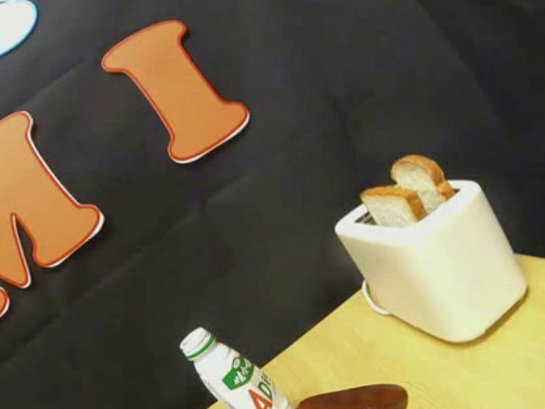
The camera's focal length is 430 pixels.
Who's farther from the camera here, the surface at (4, 42) or the surface at (401, 369)?
Answer:
the surface at (4, 42)
Compare the depth of the surface at (405, 289) and the surface at (460, 237); which is closer to the camera?
Answer:
the surface at (460, 237)
Can you tell how far the surface at (165, 49) is from the camera (mm)?
Answer:
705 millimetres
Depth to the surface at (207, 114), please. Answer in mm.
Answer:
722 millimetres
the camera and the surface at (502, 171) more than 1000 millimetres apart?
Answer:
no
